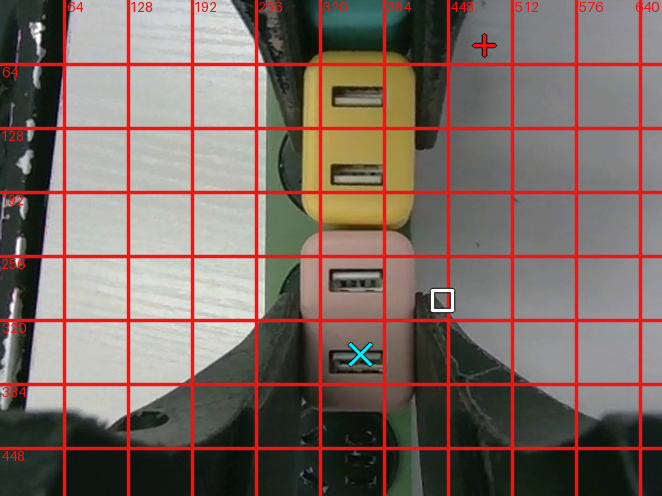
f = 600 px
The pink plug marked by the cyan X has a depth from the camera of 13.3 centimetres.
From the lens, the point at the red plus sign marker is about 20.9 centimetres away.
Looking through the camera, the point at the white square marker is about 21.5 centimetres away.
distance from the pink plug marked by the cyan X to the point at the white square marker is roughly 9.0 centimetres
